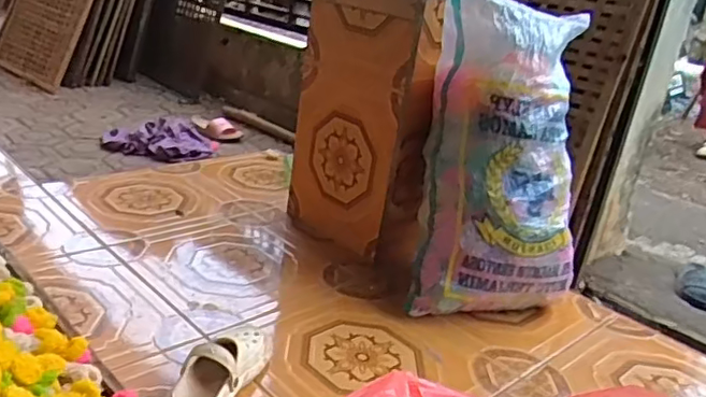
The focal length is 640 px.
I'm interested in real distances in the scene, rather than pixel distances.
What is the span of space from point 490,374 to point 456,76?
1.878 ft

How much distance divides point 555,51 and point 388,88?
0.340m

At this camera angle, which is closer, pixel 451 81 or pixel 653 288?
pixel 451 81

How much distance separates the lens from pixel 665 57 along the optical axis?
1.672m

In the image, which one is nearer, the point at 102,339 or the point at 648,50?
the point at 102,339

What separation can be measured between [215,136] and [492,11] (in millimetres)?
1564

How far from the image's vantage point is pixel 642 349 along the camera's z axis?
129.0 cm

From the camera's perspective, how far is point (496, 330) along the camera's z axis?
1.284m

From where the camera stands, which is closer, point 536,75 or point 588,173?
point 536,75

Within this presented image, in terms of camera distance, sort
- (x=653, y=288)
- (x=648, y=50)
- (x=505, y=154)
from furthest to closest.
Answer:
(x=653, y=288) > (x=648, y=50) > (x=505, y=154)

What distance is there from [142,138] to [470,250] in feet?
4.906

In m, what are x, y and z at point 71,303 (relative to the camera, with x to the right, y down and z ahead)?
(-0.529, 0.198, 1.165)

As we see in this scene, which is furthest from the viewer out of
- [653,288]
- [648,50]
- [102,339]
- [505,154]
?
[653,288]

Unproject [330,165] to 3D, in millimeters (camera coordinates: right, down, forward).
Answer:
(-56, -81, 1551)

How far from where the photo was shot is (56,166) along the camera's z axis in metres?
2.083

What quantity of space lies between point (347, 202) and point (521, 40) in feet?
1.759

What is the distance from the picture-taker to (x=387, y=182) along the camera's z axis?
1.425 metres

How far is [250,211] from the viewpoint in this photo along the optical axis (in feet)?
5.571

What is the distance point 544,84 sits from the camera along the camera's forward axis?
4.120 feet

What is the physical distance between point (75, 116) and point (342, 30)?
164.7 centimetres

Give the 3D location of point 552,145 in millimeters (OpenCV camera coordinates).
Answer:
(394, -104, 1288)

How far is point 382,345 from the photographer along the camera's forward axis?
1.183m

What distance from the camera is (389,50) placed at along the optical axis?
1.360 m
